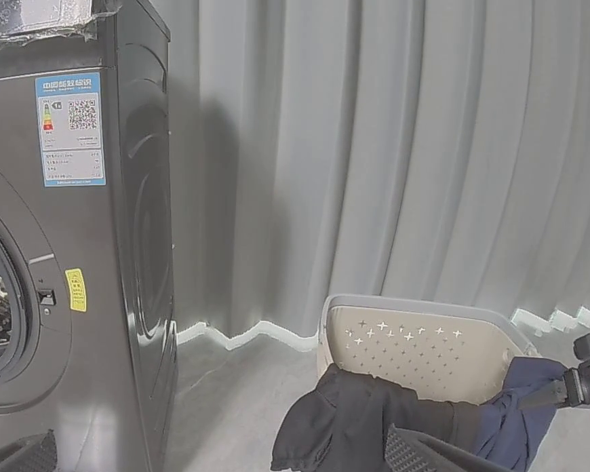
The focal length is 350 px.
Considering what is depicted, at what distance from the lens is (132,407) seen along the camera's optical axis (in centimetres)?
41.5

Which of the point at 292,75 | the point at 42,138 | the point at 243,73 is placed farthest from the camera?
the point at 292,75

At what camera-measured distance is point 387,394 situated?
17.30 inches

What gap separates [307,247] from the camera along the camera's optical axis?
1.017 m

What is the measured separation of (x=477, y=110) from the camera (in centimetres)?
103.6

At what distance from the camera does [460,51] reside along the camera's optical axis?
912 millimetres

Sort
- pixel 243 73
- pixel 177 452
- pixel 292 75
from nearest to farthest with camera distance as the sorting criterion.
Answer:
pixel 177 452 < pixel 243 73 < pixel 292 75

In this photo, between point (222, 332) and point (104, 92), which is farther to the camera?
point (222, 332)

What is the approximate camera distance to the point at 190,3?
2.492ft

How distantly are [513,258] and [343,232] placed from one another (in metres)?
0.684

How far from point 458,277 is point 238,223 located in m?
0.779

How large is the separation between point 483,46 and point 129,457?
1.330 meters

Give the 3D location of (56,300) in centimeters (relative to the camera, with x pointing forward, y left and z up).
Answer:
(34.7, 27.7, -7.5)

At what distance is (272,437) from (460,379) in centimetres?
43.5

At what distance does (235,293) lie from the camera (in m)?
0.994

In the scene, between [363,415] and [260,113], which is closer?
[363,415]

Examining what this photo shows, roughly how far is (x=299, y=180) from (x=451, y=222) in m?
0.514

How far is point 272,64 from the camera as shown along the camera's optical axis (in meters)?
0.859

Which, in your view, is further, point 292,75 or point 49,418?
point 292,75

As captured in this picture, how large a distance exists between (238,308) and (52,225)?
2.462ft

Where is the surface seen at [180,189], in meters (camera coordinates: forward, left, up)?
(0.881, 0.294, 0.124)

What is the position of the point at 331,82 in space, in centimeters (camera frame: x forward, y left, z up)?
(85.9, -10.1, 38.0)

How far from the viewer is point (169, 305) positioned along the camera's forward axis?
694 mm
